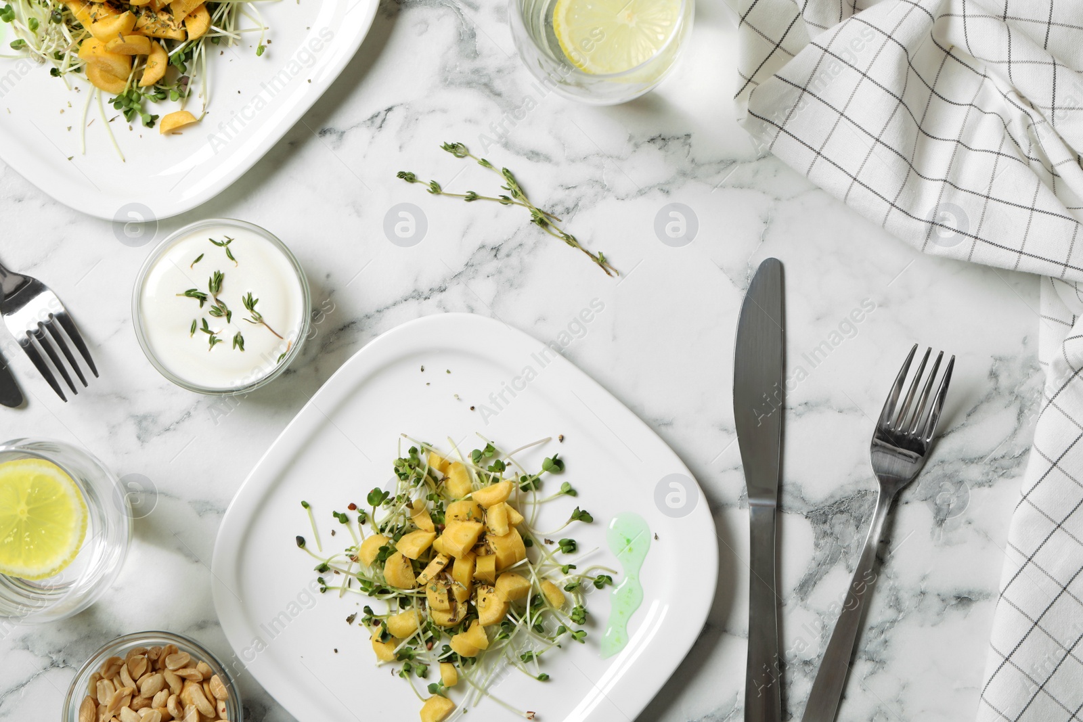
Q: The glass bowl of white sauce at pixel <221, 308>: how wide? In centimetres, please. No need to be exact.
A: Around 8 cm, I'd say.
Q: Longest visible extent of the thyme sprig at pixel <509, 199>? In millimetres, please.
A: It comes to about 121 mm.
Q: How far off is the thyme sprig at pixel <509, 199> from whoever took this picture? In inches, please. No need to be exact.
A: About 18 in from the camera.
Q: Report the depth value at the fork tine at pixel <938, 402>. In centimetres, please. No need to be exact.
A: 44 cm.
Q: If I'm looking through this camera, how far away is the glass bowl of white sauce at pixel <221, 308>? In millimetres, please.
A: 431 mm or so.
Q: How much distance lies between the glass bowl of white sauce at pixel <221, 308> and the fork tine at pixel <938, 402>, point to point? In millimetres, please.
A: ~346 mm
